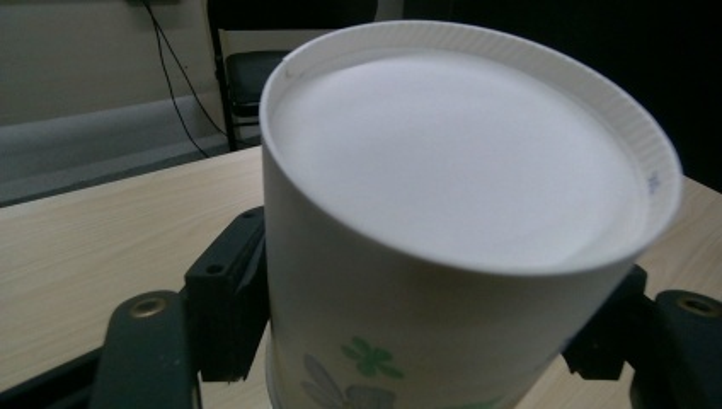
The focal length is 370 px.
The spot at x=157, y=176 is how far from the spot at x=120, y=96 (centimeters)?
105.1 cm
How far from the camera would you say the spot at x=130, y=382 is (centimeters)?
5.1 cm
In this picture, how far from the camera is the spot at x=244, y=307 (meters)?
0.073 m
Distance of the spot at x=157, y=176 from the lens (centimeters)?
38.7 cm
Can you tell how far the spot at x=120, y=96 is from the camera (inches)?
47.4 in
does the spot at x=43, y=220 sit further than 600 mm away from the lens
no
